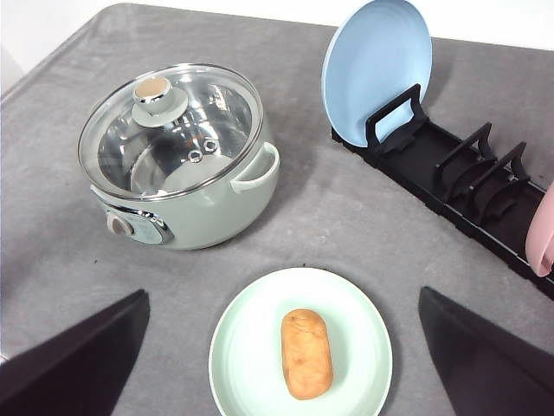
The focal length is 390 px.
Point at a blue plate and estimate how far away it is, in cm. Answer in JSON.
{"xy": [379, 54], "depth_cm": 55.6}
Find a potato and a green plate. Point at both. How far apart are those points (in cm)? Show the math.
Potato: pixel (305, 341), depth ≈ 40.3 cm
Green plate: pixel (248, 387), depth ≈ 43.2 cm
Offset in the image plane ≈ 8.5 cm
Depth offset = 43.2 − 40.3 = 2.9 cm
Total distance = √(offset in the image plane² + depth offset²) = √(8.5² + 2.9²) = 9.0 cm
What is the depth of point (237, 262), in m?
0.531
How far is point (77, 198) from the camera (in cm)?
63.7
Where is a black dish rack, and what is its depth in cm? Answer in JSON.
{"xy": [486, 194], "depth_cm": 51.5}
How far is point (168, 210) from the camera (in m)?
0.452
